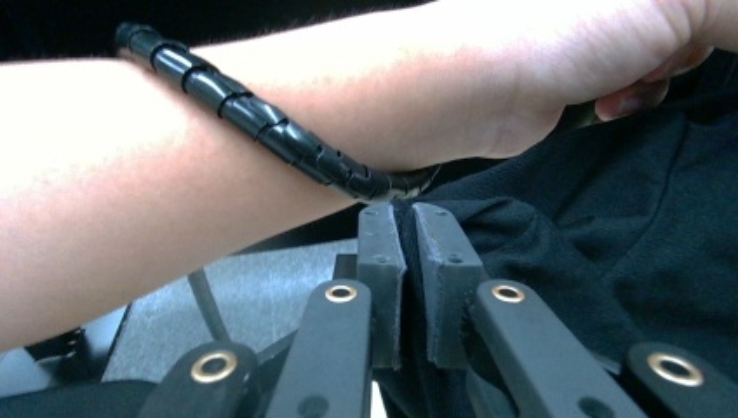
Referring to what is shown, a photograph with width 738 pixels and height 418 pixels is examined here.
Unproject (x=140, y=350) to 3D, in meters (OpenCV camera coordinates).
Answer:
(-0.649, 0.405, 1.068)

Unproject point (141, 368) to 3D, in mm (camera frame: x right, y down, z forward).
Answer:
(-616, 435, 1022)

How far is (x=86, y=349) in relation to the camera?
1.078m

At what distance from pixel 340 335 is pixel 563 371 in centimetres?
3.2

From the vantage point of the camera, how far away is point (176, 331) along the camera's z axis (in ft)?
3.669

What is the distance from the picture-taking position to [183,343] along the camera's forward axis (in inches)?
42.57

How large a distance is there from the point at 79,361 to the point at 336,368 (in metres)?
1.335

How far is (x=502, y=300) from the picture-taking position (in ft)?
0.224

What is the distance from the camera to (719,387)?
0.050 meters

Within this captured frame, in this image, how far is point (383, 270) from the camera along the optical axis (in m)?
0.078

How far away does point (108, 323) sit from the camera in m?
1.154

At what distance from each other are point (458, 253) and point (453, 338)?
0.018 meters

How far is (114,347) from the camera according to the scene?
1.086 m

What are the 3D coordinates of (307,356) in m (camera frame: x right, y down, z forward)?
(-0.009, 0.022, 0.055)

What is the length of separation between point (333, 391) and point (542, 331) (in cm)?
3.4

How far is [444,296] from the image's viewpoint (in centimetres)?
7.7
